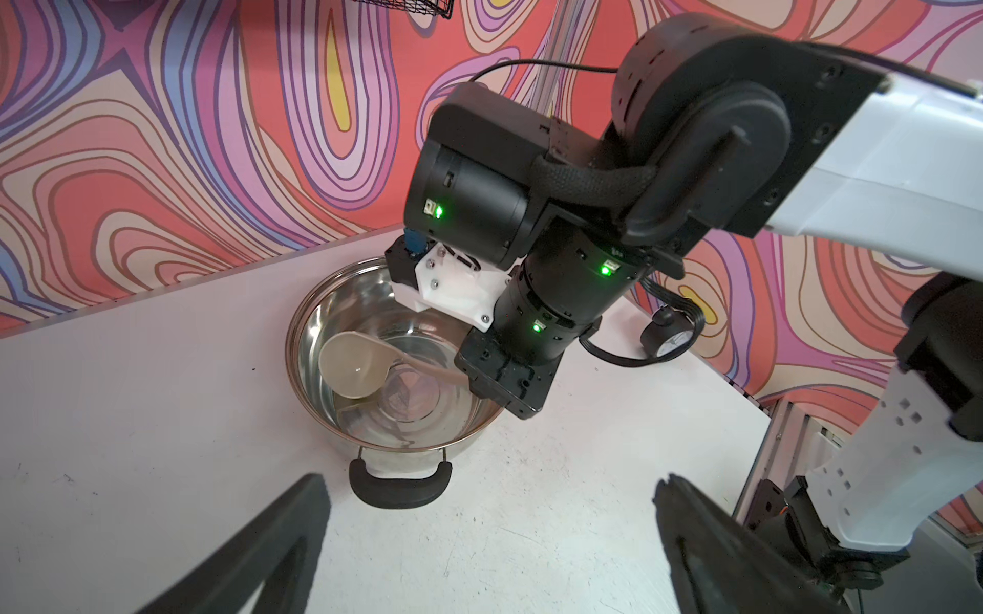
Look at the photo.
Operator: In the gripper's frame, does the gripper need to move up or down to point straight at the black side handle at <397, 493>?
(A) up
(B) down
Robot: B
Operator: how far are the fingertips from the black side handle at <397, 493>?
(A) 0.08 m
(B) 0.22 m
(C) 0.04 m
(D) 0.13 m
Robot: B
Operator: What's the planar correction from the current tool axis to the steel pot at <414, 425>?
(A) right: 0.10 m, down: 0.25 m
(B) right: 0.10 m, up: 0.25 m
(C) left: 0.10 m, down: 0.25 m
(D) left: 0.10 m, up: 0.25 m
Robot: C
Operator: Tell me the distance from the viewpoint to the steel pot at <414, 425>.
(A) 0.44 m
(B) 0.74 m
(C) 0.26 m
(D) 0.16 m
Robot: A
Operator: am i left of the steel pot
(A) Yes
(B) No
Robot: B
